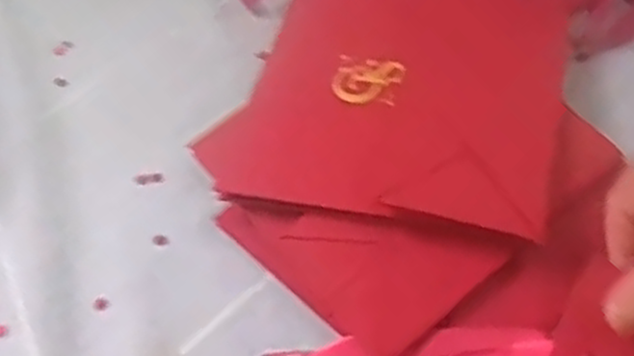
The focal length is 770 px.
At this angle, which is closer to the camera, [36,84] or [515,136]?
[515,136]

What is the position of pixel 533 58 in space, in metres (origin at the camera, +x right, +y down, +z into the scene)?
(0.101, -0.056, 0.349)

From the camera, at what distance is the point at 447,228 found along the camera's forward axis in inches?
12.02

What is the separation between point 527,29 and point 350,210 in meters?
0.128

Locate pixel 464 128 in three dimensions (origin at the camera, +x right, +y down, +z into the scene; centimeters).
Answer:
(6.5, -2.2, 33.4)

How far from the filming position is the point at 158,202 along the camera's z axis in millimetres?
364

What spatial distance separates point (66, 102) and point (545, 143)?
0.240m

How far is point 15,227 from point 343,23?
0.580 feet

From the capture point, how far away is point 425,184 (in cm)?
31.6

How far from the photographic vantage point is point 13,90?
1.360 feet

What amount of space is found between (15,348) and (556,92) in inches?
9.93

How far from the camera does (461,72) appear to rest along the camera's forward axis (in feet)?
1.158

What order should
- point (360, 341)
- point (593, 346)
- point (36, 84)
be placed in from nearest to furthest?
1. point (593, 346)
2. point (360, 341)
3. point (36, 84)

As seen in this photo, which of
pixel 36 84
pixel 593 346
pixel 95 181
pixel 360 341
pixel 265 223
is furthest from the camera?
pixel 36 84

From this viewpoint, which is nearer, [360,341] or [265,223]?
[360,341]

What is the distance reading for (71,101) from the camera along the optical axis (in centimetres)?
40.6

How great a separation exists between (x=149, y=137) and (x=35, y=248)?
7.1cm

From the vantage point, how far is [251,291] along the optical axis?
333 mm

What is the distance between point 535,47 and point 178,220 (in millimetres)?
182

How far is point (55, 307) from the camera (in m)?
0.342

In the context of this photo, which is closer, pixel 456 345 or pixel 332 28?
pixel 456 345

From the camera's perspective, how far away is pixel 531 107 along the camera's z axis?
33.7cm

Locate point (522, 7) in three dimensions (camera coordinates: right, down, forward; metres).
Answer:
(0.100, -0.083, 0.363)
